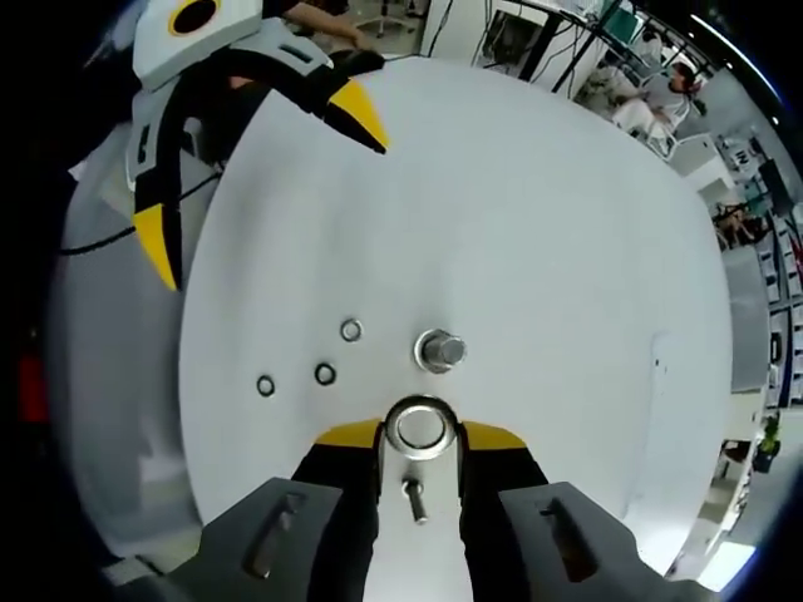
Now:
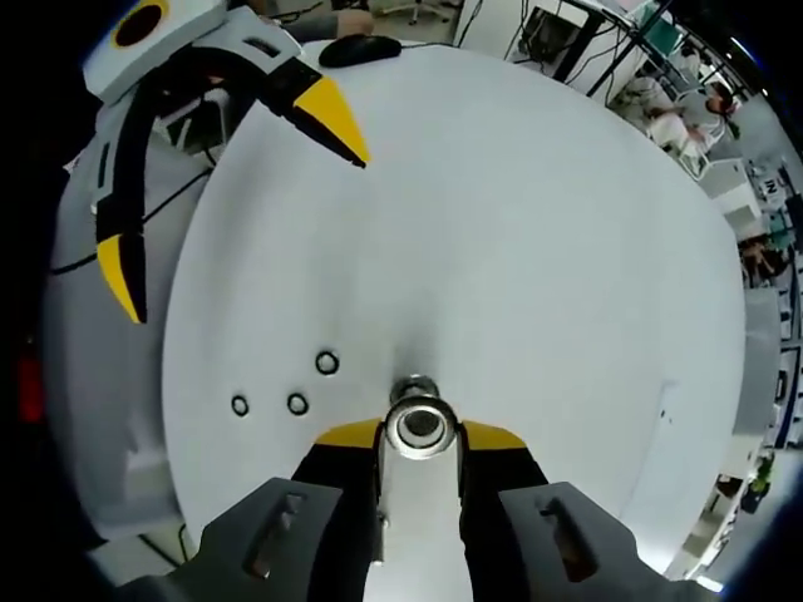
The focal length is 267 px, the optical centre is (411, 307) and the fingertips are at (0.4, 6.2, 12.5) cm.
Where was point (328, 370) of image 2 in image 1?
[352, 338]
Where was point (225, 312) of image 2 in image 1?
[246, 299]
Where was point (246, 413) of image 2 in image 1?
[272, 392]
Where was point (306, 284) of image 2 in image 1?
[325, 264]
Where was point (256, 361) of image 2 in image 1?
[281, 339]
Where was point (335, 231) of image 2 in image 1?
[349, 218]
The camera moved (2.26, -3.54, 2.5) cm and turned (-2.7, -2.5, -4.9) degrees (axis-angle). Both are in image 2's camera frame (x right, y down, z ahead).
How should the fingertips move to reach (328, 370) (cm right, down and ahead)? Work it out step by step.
In image 1: (352, 338)
Lens distortion: too large to triangulate
Depth ≈ 18.8 cm
Right of the camera ≈ -6.2 cm
Down from the camera ≈ 4.8 cm
Offset = (right, down, depth) - fingertips = (-6.2, 4.8, 18.8) - (0.4, 6.2, 12.5) = (-6.6, -1.4, 6.3) cm
Between the fingers? no
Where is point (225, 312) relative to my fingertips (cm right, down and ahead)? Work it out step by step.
In image 1: (246, 299)
Lens distortion: too large to triangulate
Depth ≈ 18.7 cm
Right of the camera ≈ -15.9 cm
Down from the camera ≈ 0.5 cm
Offset = (right, down, depth) - fingertips = (-15.9, 0.5, 18.7) - (0.4, 6.2, 12.5) = (-16.3, -5.7, 6.2) cm
Between the fingers? no
